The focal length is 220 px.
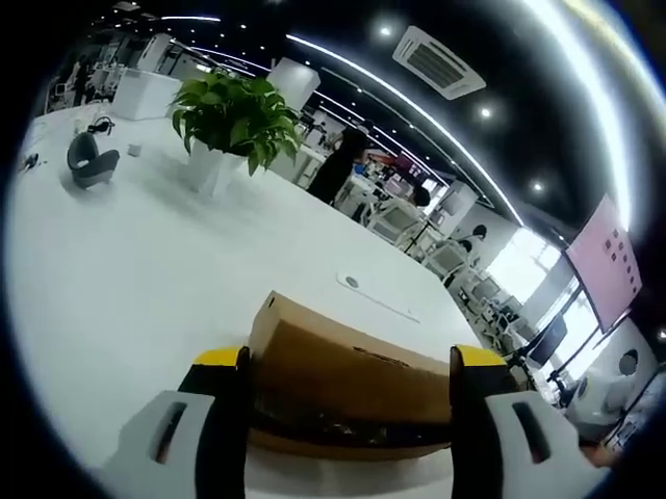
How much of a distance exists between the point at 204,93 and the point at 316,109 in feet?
21.527

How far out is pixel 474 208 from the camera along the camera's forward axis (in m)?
6.292

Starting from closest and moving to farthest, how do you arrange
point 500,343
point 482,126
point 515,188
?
point 482,126, point 500,343, point 515,188

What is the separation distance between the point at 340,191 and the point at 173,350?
10.176 feet

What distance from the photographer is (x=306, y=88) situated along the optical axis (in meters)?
4.309

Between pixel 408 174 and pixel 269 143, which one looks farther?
pixel 408 174

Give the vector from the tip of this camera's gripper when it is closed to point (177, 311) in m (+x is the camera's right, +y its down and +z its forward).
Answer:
(-0.212, 0.024, 0.089)

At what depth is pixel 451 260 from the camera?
274.6 centimetres

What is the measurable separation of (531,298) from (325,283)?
195.24 inches

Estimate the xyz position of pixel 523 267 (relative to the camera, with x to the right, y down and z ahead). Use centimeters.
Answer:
(414.9, 34.1, 384.8)

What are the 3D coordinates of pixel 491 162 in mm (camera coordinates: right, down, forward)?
(3022, -1866, 3515)

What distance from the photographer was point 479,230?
3.210 m

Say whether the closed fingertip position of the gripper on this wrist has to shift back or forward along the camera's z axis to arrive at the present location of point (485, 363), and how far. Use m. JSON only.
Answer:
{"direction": "back", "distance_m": 0.047}

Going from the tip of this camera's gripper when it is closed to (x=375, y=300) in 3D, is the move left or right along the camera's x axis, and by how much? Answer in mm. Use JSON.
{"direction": "right", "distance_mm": 80}

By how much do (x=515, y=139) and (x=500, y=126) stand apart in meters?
0.339

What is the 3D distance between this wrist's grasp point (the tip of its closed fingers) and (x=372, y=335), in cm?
33.2

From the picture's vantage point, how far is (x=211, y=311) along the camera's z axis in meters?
0.252

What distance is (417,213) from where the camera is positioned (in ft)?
8.008

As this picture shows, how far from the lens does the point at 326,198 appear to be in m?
2.849

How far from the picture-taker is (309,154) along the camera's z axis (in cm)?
288.0

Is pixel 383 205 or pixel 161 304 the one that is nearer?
pixel 161 304

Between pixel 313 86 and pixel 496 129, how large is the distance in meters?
4.440

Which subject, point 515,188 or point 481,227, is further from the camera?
point 515,188

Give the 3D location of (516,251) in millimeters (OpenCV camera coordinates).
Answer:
(4257, -49, 4241)

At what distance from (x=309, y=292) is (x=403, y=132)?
6.654 m

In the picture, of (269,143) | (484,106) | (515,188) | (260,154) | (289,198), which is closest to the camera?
(260,154)

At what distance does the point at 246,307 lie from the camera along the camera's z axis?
300 mm
